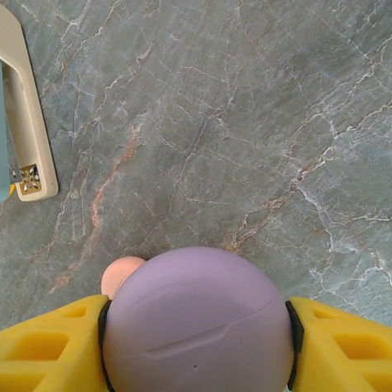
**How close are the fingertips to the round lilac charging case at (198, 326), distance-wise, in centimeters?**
Looks like 2.1 cm.

